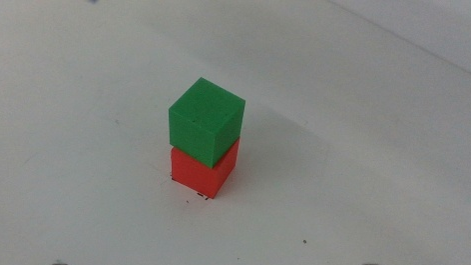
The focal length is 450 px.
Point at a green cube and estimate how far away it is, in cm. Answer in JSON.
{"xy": [206, 111], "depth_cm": 39.2}
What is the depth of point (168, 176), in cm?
47.9
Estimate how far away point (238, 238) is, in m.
0.442
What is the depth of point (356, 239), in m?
0.444
